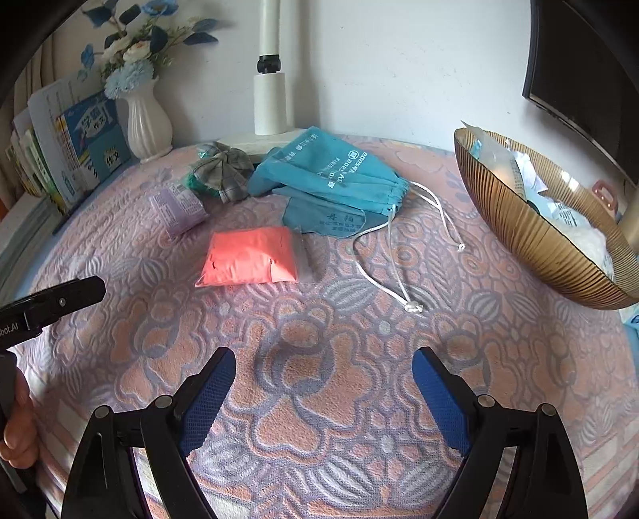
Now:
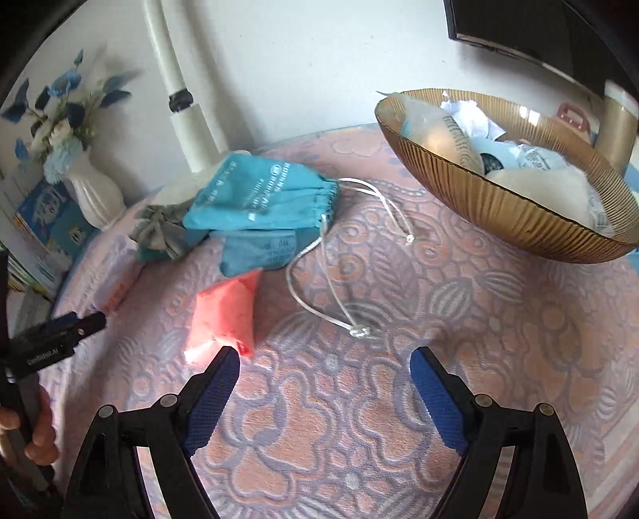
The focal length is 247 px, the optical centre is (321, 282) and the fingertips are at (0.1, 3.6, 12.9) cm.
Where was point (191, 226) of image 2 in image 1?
[264, 174]
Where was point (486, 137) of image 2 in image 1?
[531, 188]
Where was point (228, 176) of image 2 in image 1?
[307, 145]
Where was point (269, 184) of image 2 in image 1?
[344, 165]
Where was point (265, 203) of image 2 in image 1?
[341, 178]
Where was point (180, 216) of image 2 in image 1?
[243, 164]
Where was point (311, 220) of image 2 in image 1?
[381, 206]
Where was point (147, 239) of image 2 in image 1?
[206, 175]
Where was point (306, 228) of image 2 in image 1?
[372, 212]
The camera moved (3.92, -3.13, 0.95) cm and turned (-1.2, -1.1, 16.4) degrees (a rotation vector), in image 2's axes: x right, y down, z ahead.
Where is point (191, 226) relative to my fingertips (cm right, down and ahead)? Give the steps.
In image 1: (264, 174)
Lens distortion: too large to triangulate
Estimated depth ≈ 18.3 cm
Right of the camera ≈ -10.9 cm
Down from the camera ≈ -4.7 cm
Offset = (right, down, depth) - fingertips = (-10.9, -4.7, 18.3) - (0.1, 3.6, 12.9) = (-11.0, -8.3, 5.4) cm
If I closed now, would that point be between the fingertips? no
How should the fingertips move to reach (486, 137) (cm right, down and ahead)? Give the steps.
In image 1: (531, 188)
Lens distortion: too large to triangulate
Estimated depth ≈ 17.5 cm
Right of the camera ≈ 16.6 cm
Down from the camera ≈ -14.7 cm
Offset = (right, down, depth) - fingertips = (16.6, -14.7, 17.5) - (0.1, 3.6, 12.9) = (16.5, -18.3, 4.6) cm
If I closed now, would that point be between the fingertips? no
